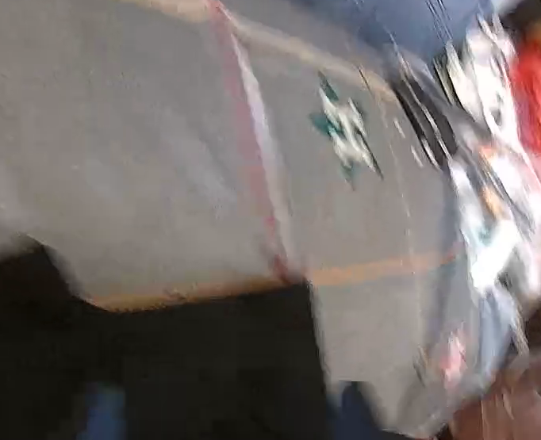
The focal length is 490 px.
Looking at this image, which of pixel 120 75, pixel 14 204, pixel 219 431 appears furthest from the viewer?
pixel 120 75

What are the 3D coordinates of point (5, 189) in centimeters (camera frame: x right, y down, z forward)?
(-11.7, -1.6, 19.5)

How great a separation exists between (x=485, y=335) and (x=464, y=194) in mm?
221

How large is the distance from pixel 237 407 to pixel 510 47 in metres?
0.74

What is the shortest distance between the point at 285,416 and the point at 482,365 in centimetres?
54.9

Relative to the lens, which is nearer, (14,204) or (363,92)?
(14,204)

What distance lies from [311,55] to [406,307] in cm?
26.1

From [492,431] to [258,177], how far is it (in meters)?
1.35

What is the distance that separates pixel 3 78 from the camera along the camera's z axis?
206 mm

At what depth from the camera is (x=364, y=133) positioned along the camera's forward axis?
0.48 m

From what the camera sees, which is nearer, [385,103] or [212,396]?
[212,396]

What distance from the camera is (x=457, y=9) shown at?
0.63 metres

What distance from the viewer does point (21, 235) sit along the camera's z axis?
0.20 metres

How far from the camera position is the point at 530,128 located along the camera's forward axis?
712 millimetres

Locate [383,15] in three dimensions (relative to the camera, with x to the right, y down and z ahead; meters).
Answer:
(0.151, -0.269, 0.591)

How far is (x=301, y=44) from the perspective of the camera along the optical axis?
449mm

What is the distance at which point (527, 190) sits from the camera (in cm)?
66.1

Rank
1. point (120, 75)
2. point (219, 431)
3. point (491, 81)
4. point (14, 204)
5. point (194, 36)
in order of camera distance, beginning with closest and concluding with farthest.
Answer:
point (14, 204) < point (219, 431) < point (120, 75) < point (194, 36) < point (491, 81)

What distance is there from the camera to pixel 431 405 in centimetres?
50.7

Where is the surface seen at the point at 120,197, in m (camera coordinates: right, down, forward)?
(-0.076, -0.012, 0.241)

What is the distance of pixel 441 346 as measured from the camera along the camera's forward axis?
531mm

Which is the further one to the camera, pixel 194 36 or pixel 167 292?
pixel 194 36

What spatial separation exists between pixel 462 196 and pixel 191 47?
47.8cm
